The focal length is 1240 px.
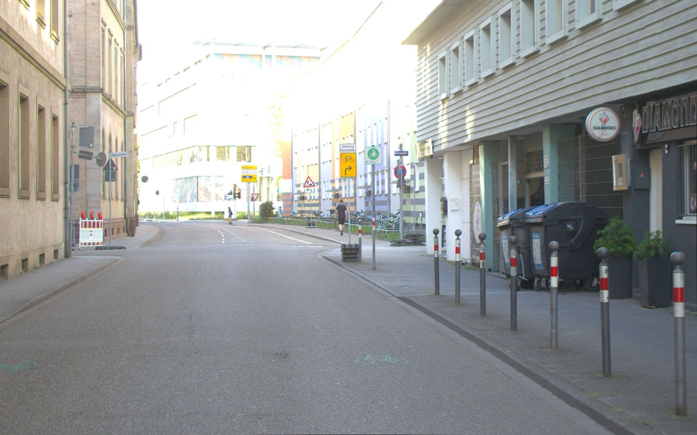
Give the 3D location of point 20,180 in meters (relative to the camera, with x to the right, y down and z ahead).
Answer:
(-6.54, -0.66, 24.99)

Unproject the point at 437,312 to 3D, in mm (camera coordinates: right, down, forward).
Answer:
(1291, 1404, 17650)

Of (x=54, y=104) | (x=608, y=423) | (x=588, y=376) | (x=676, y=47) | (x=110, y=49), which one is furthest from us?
(x=110, y=49)

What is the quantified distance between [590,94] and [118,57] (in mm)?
34110

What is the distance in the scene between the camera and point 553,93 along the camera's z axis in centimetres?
2239

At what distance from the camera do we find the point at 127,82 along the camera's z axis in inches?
2175

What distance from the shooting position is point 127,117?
54913mm

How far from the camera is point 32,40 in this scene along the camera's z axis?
2612 cm

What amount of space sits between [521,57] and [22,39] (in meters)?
10.0

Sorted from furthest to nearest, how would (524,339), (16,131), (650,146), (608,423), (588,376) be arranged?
1. (16,131)
2. (650,146)
3. (524,339)
4. (588,376)
5. (608,423)

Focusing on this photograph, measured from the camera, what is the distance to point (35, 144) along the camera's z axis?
27.6 m

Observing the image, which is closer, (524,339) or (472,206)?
(524,339)

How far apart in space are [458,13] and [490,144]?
384 centimetres

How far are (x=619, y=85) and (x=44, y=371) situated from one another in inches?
398

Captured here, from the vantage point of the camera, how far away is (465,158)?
33.4 metres

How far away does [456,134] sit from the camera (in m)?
32.4

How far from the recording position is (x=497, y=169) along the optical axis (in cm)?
2865

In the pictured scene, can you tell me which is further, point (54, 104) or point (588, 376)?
point (54, 104)

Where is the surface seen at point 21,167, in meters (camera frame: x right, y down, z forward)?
(-6.53, -0.91, 25.02)

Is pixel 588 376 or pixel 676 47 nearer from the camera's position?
pixel 588 376

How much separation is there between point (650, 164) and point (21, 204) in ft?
42.7

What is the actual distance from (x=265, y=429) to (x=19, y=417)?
2003 millimetres

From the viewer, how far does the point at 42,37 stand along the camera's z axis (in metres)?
28.1
